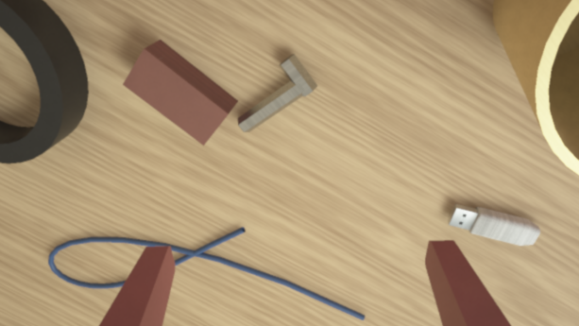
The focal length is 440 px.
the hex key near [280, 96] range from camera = 22 centimetres.
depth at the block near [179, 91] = 22 centimetres.
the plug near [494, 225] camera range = 24 centimetres.
